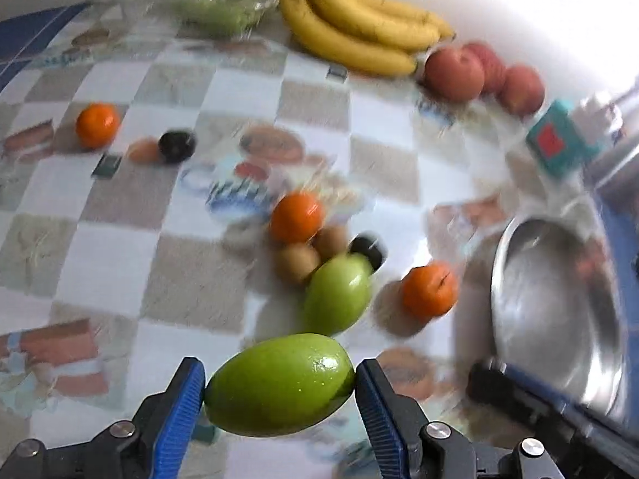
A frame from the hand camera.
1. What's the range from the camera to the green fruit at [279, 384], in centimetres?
11.0 cm.
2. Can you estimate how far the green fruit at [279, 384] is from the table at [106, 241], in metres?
0.168 m.
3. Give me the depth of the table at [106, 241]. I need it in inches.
8.3 in.
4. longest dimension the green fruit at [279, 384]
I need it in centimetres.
5.7 cm.
